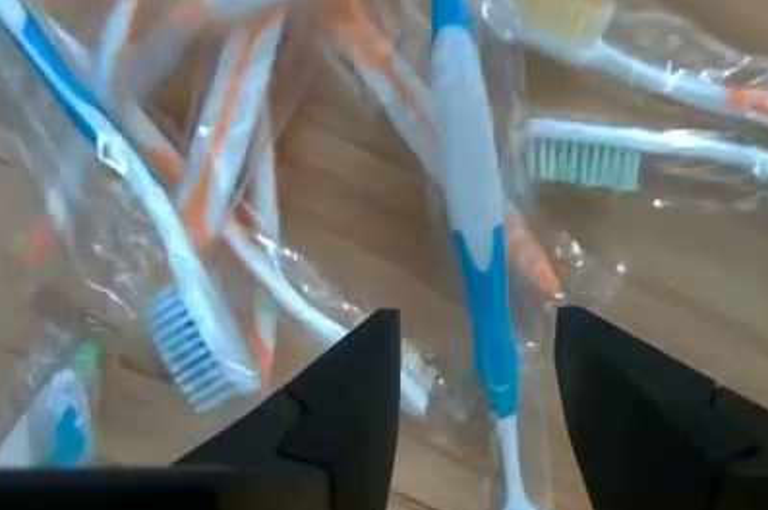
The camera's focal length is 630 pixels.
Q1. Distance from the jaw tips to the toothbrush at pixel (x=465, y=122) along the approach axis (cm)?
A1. Looks like 5.9 cm.

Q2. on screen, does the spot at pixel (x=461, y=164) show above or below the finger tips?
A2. The spot at pixel (x=461, y=164) appears above the finger tips in the shot.

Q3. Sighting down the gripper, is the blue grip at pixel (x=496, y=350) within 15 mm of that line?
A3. no

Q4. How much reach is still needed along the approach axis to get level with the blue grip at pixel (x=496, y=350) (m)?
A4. About 0.050 m.

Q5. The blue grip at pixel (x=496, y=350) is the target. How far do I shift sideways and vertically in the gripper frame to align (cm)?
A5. Shift 0.8 cm right and 3.6 cm down.

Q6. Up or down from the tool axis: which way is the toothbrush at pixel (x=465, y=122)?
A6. Move the gripper up.

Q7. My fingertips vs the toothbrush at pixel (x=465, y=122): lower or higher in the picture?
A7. The fingertips are lower in the picture.

